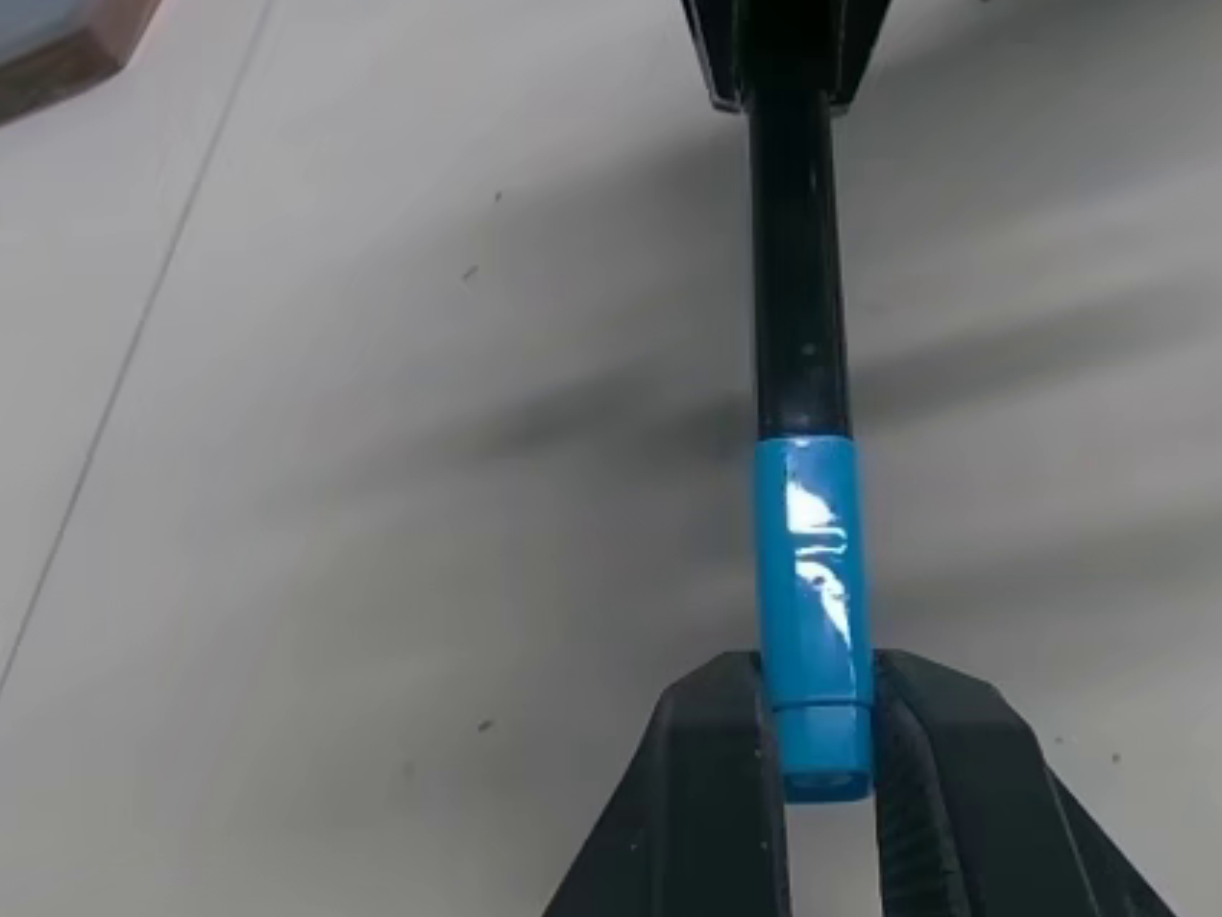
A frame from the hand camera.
[request] How long is the cap, measured along its longest visible side? Answer in a sentence.
[reply] End to end, the cap spans about 0.033 meters.
